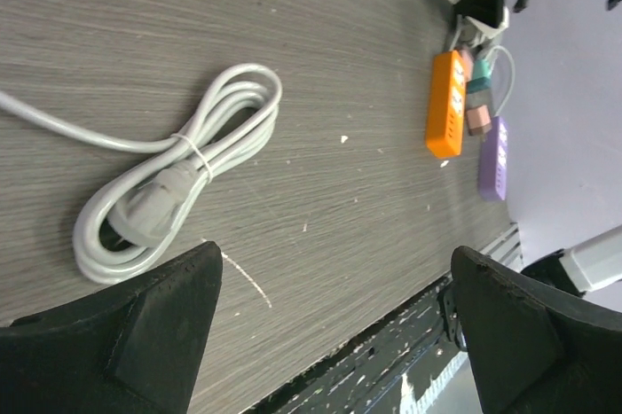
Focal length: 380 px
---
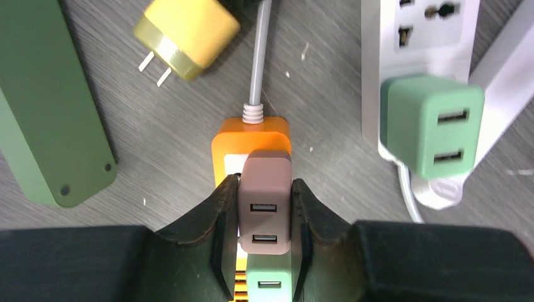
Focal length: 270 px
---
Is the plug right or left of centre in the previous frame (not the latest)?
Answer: left
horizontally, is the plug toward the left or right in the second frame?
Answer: right
